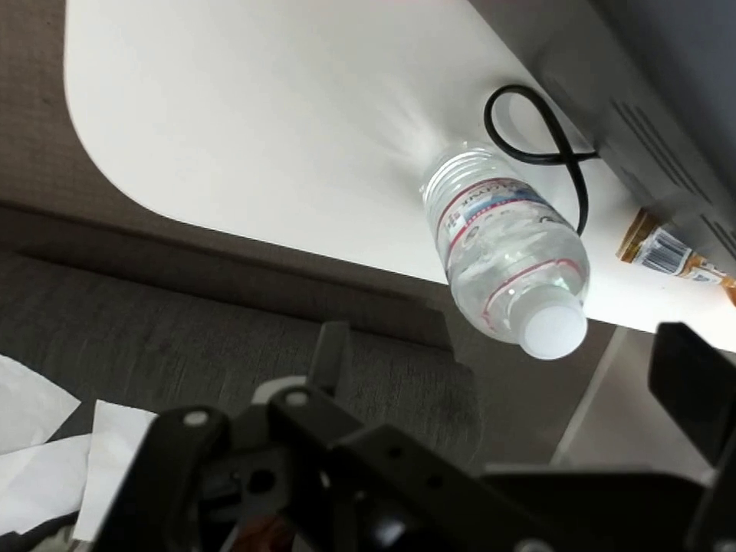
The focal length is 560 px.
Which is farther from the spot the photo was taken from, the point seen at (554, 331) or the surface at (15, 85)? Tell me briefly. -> The more distant is the surface at (15, 85).
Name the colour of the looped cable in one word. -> Black
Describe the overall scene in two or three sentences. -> A clear plastic bottle stands on a white surface with rounded corners, near a grey object and a looped cable. A small wrapper with a barcode lies to the right, and white paper-like sheets are at the lower left. Dark gripper parts fill the bottom of the view.
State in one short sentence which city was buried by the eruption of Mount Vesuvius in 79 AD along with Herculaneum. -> Pompeii was buried along with Herculaneum.
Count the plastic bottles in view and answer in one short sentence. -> There is one plastic bottle.
